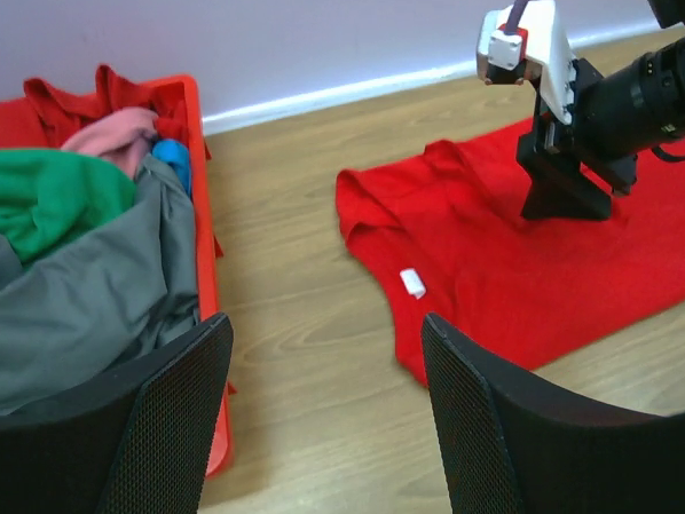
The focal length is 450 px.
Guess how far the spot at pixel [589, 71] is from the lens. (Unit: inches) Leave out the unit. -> 12.5
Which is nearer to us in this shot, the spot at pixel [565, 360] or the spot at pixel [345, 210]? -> spot at pixel [565, 360]
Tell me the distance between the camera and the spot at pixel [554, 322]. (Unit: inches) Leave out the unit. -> 15.6
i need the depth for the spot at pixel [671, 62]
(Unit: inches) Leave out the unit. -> 10.4
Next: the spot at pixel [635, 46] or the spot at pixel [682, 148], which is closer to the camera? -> spot at pixel [682, 148]
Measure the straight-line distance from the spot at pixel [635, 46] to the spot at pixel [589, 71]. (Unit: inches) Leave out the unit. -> 16.3
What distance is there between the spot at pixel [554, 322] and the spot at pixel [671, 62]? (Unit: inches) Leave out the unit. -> 8.6
